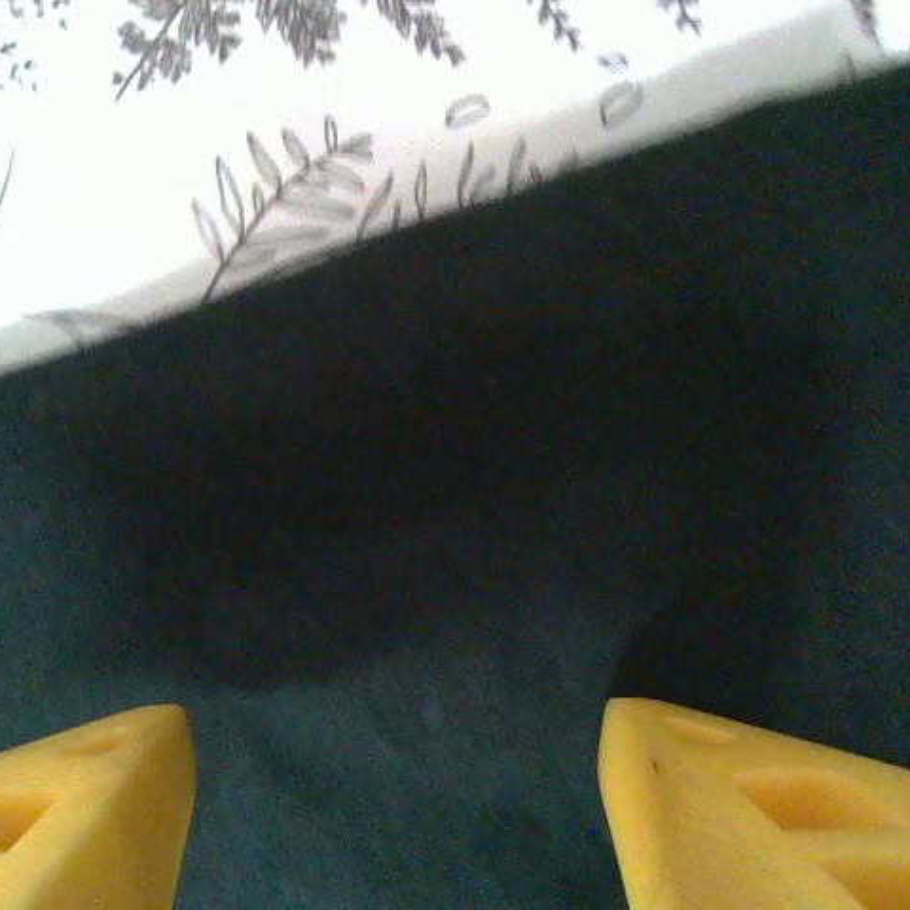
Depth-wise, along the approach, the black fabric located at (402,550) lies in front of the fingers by 0.010 m.
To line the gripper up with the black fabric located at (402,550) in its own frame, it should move 0.001 m right and 0.021 m up.
